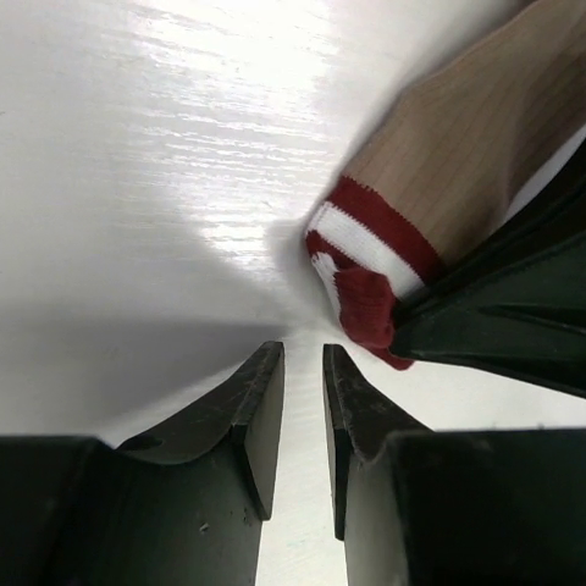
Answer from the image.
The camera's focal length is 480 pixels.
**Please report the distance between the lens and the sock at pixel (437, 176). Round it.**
16 cm

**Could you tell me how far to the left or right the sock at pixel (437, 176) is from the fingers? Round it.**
5 cm right

